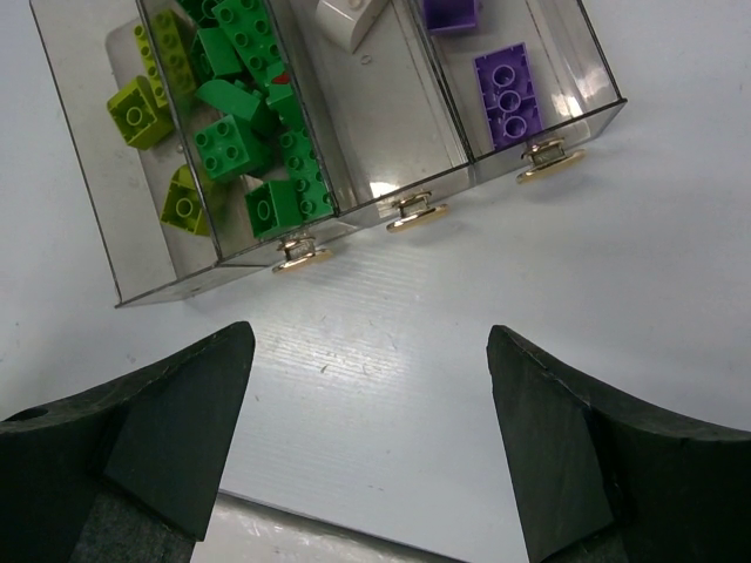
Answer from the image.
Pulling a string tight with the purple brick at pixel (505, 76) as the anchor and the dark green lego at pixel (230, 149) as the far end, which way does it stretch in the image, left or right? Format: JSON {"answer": "left"}
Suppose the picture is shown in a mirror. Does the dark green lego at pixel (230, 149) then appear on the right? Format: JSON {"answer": "yes"}
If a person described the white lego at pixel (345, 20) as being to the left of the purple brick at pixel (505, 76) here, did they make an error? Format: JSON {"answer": "no"}
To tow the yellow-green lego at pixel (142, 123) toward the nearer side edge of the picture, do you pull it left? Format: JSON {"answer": "yes"}
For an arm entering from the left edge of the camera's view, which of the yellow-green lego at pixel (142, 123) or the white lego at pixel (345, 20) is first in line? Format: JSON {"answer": "the yellow-green lego"}
